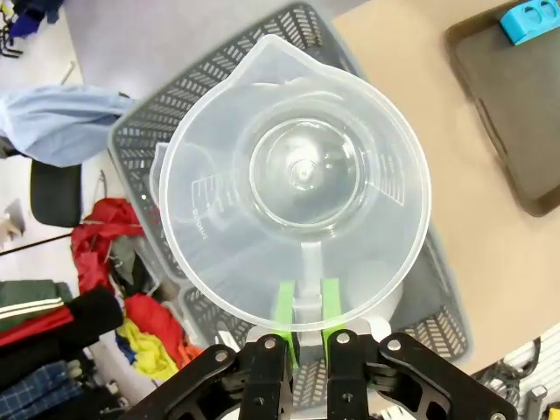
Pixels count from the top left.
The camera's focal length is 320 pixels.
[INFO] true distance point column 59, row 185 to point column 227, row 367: 1.48 m
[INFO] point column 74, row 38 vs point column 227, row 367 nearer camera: Point column 227, row 367
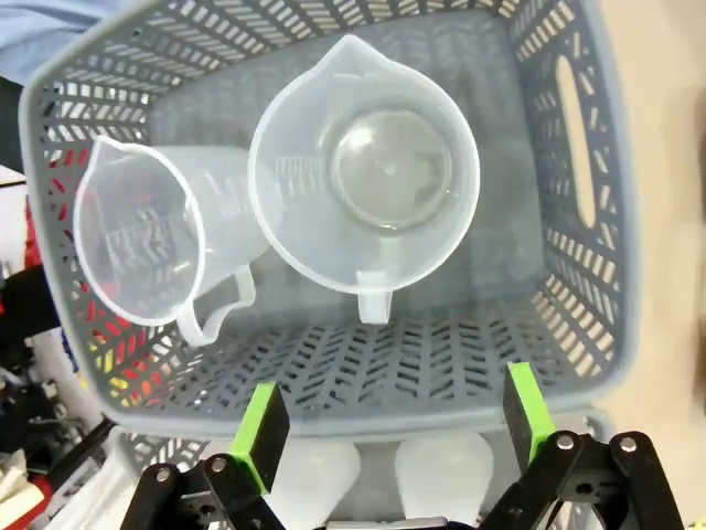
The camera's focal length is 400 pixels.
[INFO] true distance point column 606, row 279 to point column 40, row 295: 1.40 m
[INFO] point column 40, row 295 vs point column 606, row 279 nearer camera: Point column 606, row 279
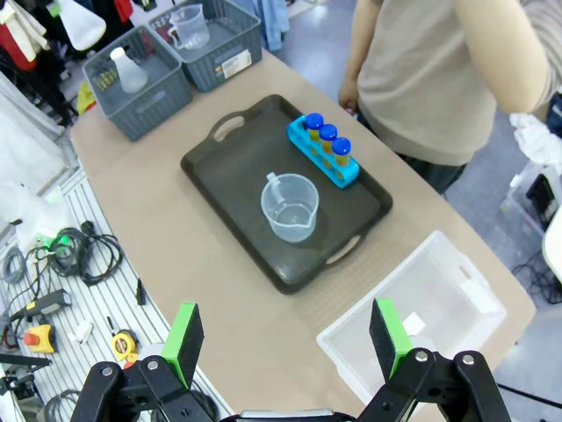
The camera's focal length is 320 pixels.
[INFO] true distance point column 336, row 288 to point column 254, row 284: 0.16 m
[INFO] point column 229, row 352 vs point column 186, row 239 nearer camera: Point column 229, row 352
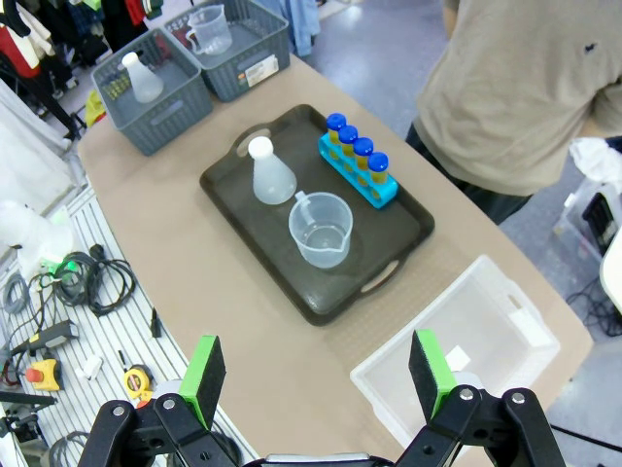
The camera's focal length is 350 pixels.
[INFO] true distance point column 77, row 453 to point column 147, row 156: 0.78 m
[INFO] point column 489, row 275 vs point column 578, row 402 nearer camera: Point column 489, row 275
